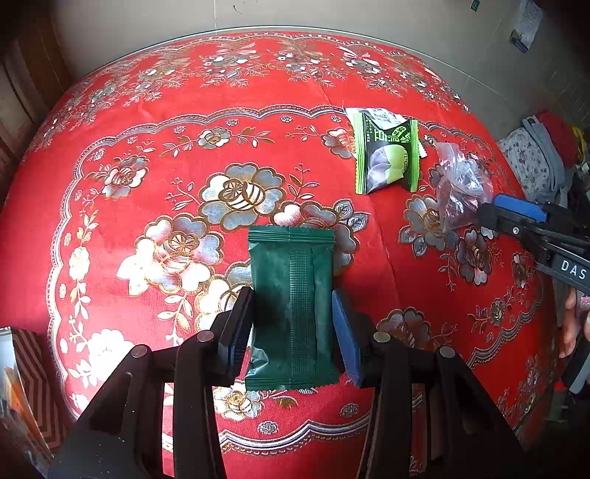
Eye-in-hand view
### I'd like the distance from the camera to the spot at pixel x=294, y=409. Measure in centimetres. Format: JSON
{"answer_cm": 10.9}

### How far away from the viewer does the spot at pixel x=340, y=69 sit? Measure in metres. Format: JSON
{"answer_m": 0.248}

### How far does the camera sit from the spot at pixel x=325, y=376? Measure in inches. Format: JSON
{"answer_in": 4.1}

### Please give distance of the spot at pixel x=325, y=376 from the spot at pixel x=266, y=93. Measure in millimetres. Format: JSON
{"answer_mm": 254}

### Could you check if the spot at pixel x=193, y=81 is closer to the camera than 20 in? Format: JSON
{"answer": true}

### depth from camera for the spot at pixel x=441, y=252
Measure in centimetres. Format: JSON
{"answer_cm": 15.9}

